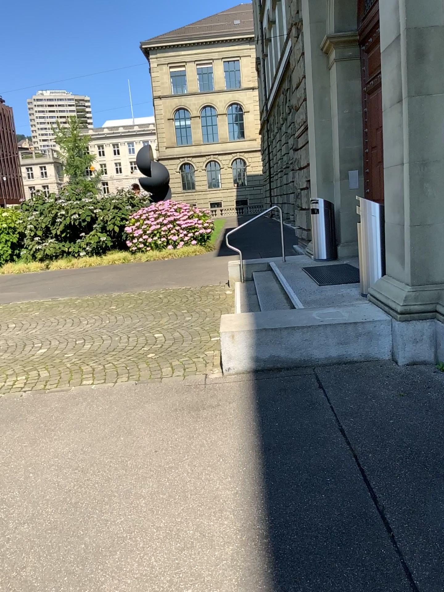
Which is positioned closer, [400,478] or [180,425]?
[400,478]

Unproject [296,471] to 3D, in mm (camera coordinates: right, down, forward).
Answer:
(421, 1022, 2768)

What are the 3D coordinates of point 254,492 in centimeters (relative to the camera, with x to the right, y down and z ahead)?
(18, 108, 262)

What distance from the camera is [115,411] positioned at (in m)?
3.83

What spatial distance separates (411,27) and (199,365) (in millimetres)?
3494

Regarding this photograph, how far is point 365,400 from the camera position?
3.55 m

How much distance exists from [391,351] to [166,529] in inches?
100

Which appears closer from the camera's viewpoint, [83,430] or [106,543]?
[106,543]

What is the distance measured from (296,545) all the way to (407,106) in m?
3.41

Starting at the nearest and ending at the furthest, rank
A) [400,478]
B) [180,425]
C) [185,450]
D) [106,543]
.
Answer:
[106,543]
[400,478]
[185,450]
[180,425]

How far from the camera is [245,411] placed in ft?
11.8

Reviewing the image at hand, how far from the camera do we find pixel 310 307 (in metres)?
4.82

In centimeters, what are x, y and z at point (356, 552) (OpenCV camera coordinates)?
(58, 113, 212)

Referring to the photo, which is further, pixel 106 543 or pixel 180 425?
pixel 180 425

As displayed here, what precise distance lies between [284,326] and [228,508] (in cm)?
205

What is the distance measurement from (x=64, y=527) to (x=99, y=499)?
0.25m

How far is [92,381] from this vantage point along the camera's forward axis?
4773 mm

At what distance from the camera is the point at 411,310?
413 centimetres

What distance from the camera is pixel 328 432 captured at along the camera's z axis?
10.4 ft

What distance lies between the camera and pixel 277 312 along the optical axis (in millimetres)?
4602

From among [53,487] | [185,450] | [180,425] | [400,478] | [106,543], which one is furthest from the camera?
[180,425]

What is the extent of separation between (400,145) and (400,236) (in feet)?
2.50

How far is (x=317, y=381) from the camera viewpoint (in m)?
3.98
